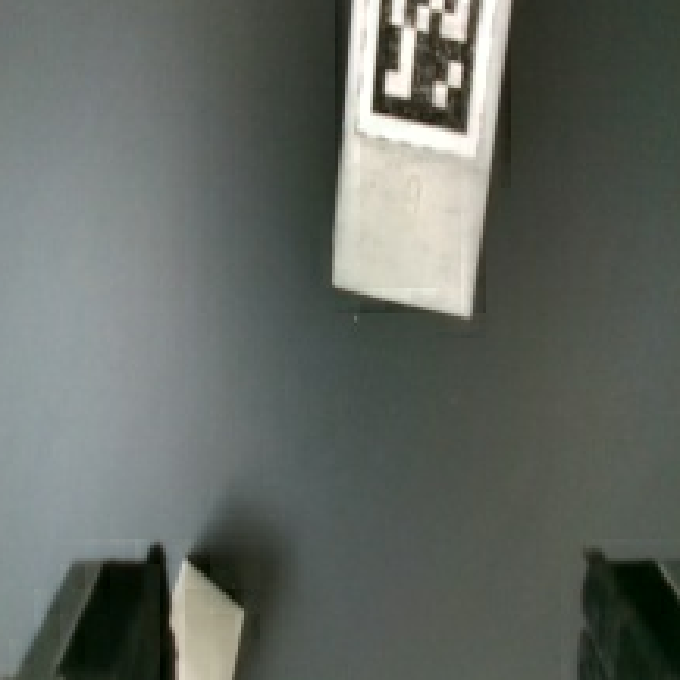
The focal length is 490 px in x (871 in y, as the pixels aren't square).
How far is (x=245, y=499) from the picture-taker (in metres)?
0.148

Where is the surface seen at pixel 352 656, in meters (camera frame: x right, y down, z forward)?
(0.004, 0.056, 0.156)

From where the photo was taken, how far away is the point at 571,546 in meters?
0.150

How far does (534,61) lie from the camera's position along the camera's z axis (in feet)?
0.422

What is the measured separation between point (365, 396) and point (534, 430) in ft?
0.163

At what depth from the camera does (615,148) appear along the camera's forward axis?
5.20 inches

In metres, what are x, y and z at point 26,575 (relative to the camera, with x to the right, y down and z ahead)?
(-0.095, 0.040, 0.151)

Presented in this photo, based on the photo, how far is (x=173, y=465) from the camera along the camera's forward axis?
0.478ft

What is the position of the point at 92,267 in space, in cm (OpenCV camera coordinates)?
(-6.8, -1.1, 13.7)

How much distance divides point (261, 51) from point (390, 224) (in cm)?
4.8

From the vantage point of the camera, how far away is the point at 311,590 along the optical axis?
0.500 feet

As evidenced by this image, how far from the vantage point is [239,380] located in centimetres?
14.2

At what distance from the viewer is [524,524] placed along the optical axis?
0.489ft

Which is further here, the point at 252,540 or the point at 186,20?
the point at 252,540

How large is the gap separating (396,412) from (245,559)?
0.052 metres

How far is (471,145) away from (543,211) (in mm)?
43

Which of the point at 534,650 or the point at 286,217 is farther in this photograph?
the point at 534,650

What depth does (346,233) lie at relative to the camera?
0.105 m

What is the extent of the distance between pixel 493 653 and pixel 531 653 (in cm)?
1.2
